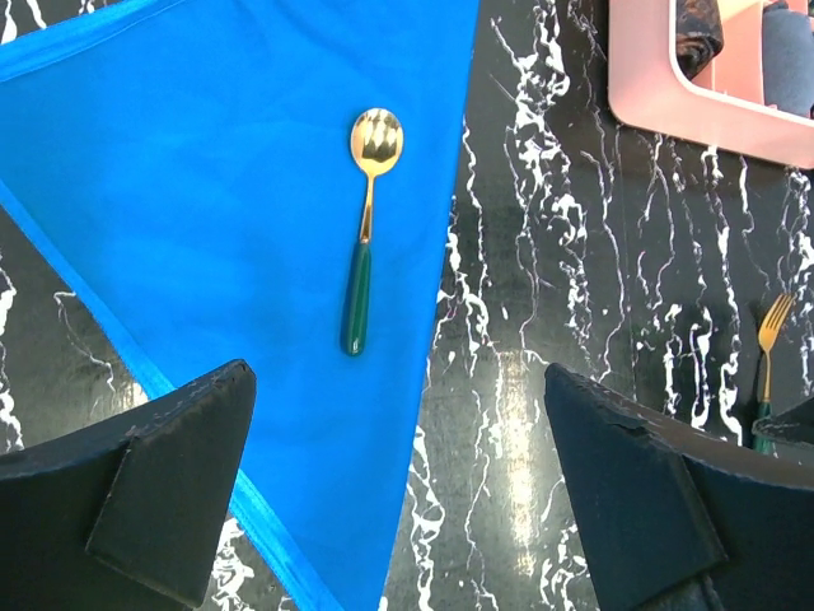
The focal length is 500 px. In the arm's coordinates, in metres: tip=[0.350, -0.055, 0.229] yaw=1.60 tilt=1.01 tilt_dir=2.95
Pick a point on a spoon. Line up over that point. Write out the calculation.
Spoon: at (377, 136)
Spot straight below the gripper: (303, 368)
Gap right in the picture ≈ 0.044 m
Gap up in the picture ≈ 0.169 m
Picture right, in the arm's axes = (cos(yaw), sin(yaw)) = (cos(1.60), sin(1.60)) = (-0.029, 1.000)
Picture up, in the arm's axes = (-sin(yaw), cos(yaw)) = (-1.000, -0.029)
Move = gap right × picture right + gap up × picture up = 0.044 × (-0.029, 1.000) + 0.169 × (-1.000, -0.029) = (-0.170, 0.039) m
Target = tip + move = (0.350, -0.055) + (-0.170, 0.039) = (0.180, -0.016) m
Length of the move = √((-0.170)² + 0.039²) = 0.174 m
Lined up before the move (within 0.02 m)? 0.174 ≥ 0.02, so no
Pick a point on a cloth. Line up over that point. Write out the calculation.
Cloth: at (700, 28)
Spot straight below the gripper: (303, 368)
Gap right in the picture ≈ 0.286 m
Gap up in the picture ≈ 0.269 m
Picture right, in the arm's axes = (cos(yaw), sin(yaw)) = (cos(1.60), sin(1.60)) = (-0.029, 1.000)
Picture up, in the arm's axes = (-sin(yaw), cos(yaw)) = (-1.000, -0.029)
Move = gap right × picture right + gap up × picture up = 0.286 × (-0.029, 1.000) + 0.269 × (-1.000, -0.029) = (-0.277, 0.278) m
Target = tip + move = (0.350, -0.055) + (-0.277, 0.278) = (0.073, 0.223) m
Length of the move = √((-0.277)² + 0.278²) = 0.392 m
Lined up before the move (within 0.02 m)? 0.392 ≥ 0.02, so no
